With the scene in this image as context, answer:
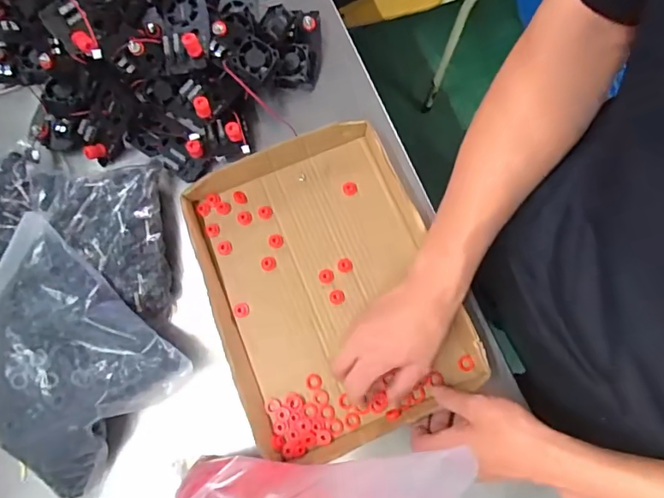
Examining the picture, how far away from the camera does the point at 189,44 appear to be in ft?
1.726

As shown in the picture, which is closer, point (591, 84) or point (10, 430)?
point (591, 84)

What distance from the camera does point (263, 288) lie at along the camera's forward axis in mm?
537

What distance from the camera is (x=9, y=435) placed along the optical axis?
445 millimetres

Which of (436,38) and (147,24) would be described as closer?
(147,24)

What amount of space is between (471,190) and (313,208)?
0.697ft

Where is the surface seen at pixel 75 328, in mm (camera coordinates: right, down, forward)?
(-233, 72, 438)

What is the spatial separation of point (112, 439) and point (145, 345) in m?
0.112

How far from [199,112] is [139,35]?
0.391 ft

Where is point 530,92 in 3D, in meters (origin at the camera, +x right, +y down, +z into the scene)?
(0.150, -0.118, 0.365)

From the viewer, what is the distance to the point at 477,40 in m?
1.486

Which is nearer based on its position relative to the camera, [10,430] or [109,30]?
[10,430]

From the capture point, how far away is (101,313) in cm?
44.9

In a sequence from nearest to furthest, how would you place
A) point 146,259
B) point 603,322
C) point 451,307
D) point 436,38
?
point 603,322
point 451,307
point 146,259
point 436,38

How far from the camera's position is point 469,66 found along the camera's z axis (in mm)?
1534

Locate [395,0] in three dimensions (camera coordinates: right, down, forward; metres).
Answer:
(0.142, -0.554, 1.077)

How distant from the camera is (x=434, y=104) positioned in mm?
1423

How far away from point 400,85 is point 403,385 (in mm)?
1302

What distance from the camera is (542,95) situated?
1.197 feet

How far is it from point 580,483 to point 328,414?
0.235m

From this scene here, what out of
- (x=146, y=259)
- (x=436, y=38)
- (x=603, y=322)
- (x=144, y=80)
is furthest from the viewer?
(x=436, y=38)

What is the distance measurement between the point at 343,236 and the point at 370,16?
0.722m

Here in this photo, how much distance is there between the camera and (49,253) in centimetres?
45.6
